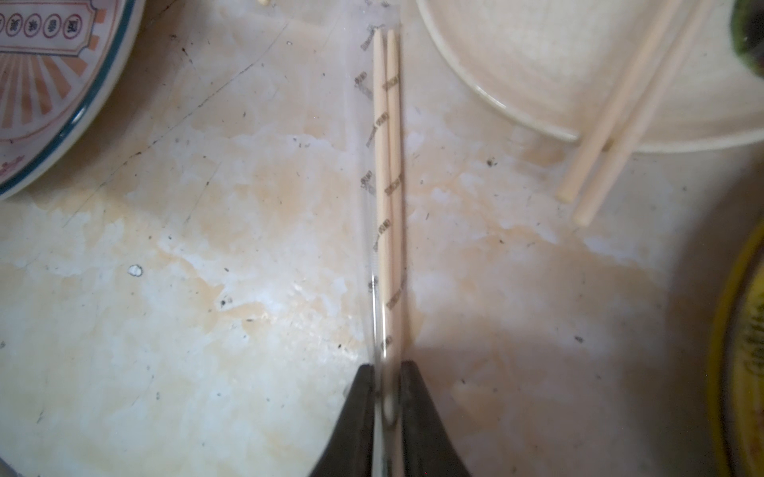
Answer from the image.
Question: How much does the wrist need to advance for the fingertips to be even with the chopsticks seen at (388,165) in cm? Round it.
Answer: 4

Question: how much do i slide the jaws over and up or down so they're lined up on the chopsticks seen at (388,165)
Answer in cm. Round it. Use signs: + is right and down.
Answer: 0, -6

